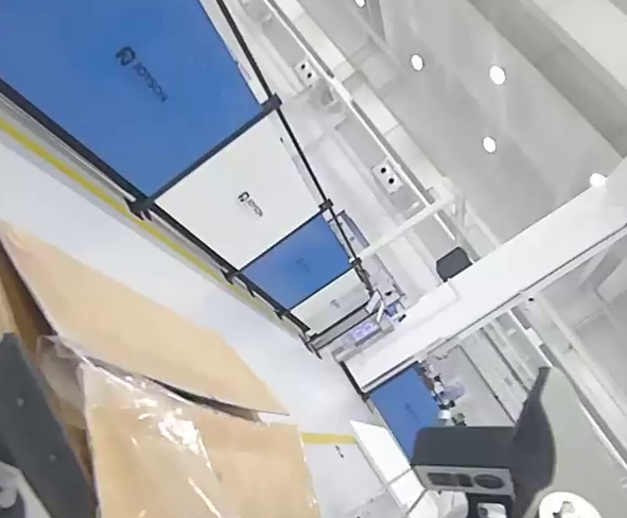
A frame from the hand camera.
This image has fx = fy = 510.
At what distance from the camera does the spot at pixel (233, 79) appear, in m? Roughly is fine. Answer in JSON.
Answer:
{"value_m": 3.0}
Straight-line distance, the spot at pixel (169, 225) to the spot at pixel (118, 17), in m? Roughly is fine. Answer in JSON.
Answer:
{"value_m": 1.5}
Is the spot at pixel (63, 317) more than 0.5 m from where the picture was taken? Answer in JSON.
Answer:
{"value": false}
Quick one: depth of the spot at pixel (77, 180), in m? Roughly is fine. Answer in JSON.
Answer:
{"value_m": 2.7}
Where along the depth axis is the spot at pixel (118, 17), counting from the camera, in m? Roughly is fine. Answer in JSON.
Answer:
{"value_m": 2.4}
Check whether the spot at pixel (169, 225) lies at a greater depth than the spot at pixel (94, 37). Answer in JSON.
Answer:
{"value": true}
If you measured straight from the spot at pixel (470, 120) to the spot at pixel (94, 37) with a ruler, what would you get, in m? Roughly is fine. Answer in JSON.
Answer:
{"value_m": 8.2}
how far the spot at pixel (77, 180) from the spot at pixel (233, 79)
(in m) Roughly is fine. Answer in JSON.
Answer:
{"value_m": 1.0}
